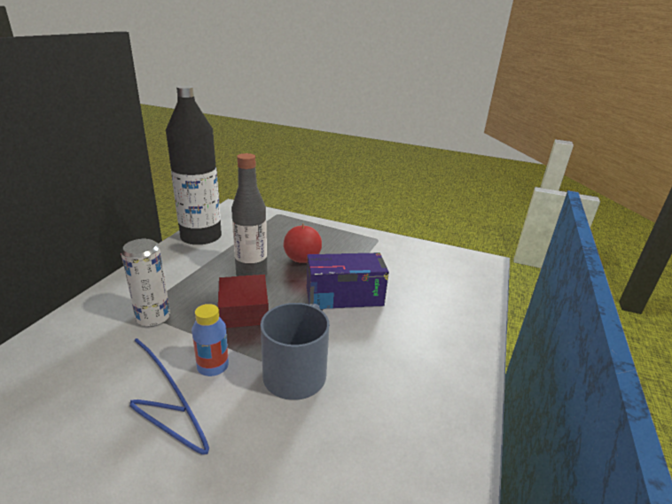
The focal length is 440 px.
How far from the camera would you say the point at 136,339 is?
2.170ft

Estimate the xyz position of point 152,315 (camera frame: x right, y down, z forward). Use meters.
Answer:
(-0.285, 0.099, 0.683)

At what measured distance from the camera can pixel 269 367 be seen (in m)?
0.571

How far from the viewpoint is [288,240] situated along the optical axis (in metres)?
0.856

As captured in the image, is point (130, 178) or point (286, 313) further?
point (130, 178)

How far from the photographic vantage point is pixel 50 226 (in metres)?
0.955

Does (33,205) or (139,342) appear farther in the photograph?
(33,205)

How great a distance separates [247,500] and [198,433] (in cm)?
10.6

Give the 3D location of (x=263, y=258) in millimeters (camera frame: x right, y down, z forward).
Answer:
(-134, 11, 814)

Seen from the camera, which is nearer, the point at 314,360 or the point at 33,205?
the point at 314,360

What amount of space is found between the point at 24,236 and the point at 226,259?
0.425 m

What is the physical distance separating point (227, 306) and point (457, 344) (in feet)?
1.211

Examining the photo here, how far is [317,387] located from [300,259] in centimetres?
31.8

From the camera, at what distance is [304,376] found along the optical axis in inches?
22.35

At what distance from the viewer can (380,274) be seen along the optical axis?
29.16 inches

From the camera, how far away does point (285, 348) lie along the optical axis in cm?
54.1

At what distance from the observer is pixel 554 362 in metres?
0.665
